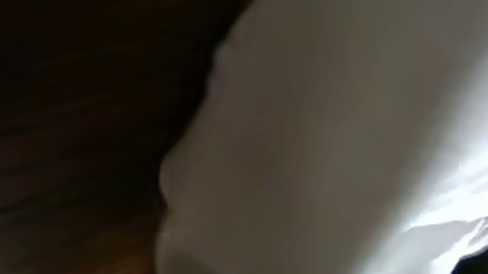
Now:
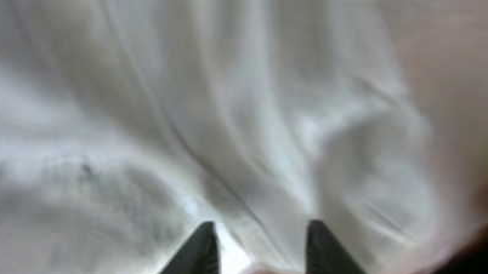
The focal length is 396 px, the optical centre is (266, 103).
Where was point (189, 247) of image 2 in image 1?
on the gripper
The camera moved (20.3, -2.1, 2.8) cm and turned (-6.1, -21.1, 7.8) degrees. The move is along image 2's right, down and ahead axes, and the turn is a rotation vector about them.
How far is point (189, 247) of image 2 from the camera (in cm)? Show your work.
In image 1: it moves with the camera, so can't triangulate
Estimated depth ≈ 7.8 cm
